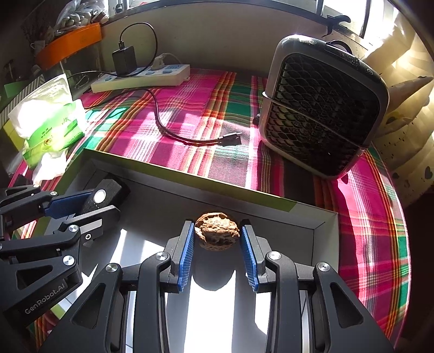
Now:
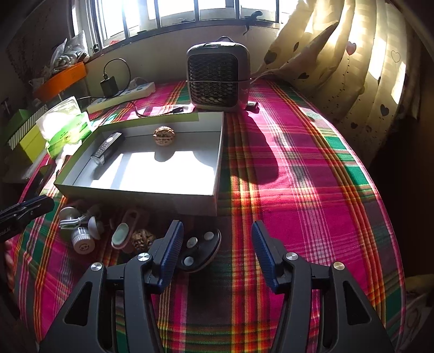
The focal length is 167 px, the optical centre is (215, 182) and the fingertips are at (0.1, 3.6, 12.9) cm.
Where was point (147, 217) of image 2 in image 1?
out of view
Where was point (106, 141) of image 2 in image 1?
[94, 197]
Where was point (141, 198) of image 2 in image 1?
out of view
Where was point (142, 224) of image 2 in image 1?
out of view
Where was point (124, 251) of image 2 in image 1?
out of view
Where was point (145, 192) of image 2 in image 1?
out of view
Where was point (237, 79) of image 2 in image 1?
[362, 141]
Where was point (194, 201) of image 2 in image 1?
out of view
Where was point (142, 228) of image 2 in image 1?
out of view
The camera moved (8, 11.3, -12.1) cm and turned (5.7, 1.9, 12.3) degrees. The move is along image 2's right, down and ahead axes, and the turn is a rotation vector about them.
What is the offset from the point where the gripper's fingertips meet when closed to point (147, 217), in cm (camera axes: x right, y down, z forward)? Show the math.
Match in image 1: out of view, so can't triangulate
Estimated depth ≈ 15.0 cm
Right of the camera ≈ -6.6 cm
Down from the camera ≈ 3.4 cm
Offset = (right, down, depth) - fingertips = (-6.6, 3.4, 15.0) - (0.1, 3.6, 12.9) = (-6.7, -0.2, 2.1) cm
Would the fingertips close on that exact spot? no
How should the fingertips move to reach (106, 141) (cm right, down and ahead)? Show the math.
Match in image 1: (94, 197)
Lens distortion: too large to triangulate
Estimated depth ≈ 22.9 cm
Right of the camera ≈ -18.0 cm
Down from the camera ≈ -6.8 cm
Offset = (right, down, depth) - fingertips = (-18.0, -6.8, 22.9) - (0.1, 3.6, 12.9) = (-18.1, -10.4, 10.0) cm
Would the fingertips close on that exact spot? no
